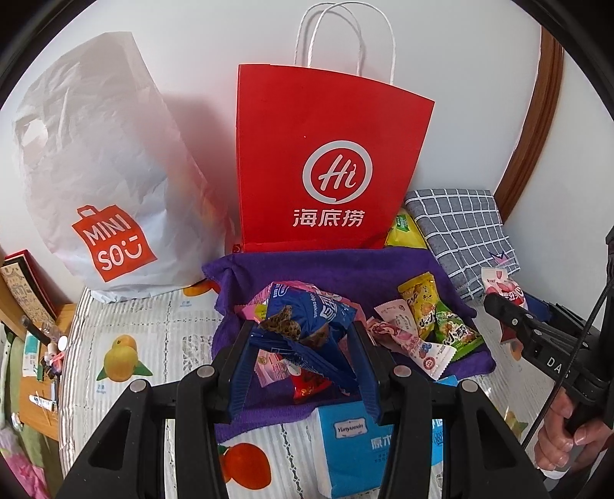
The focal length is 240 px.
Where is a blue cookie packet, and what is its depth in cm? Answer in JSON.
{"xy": [303, 326], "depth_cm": 11.3}
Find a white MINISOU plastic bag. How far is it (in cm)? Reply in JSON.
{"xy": [120, 200], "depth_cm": 16.5}
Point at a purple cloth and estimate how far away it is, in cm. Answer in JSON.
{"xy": [365, 276], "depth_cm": 35.3}
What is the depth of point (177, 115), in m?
0.237
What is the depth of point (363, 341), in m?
0.097
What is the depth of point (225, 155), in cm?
30.4
